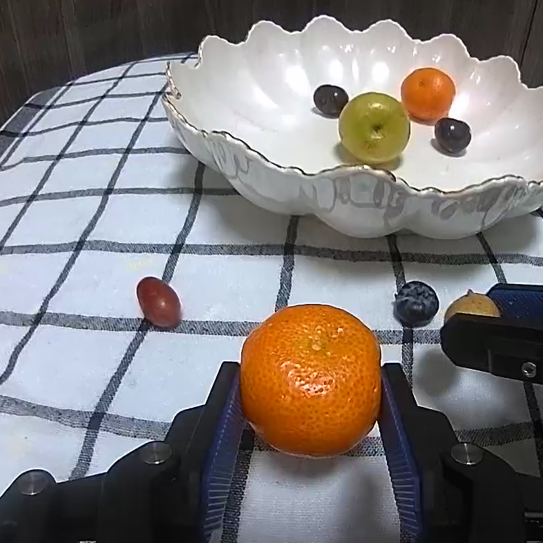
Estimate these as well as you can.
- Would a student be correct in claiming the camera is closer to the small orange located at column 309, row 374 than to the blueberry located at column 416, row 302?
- yes
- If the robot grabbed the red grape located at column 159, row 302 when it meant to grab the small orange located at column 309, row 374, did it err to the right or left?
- left
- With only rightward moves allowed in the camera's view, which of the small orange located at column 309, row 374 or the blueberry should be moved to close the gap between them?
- the small orange
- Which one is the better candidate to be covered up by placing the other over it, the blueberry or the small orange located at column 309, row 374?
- the blueberry
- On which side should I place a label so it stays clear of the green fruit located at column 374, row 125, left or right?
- left
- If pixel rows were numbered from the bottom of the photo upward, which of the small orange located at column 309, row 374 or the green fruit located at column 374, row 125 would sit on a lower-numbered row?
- the small orange
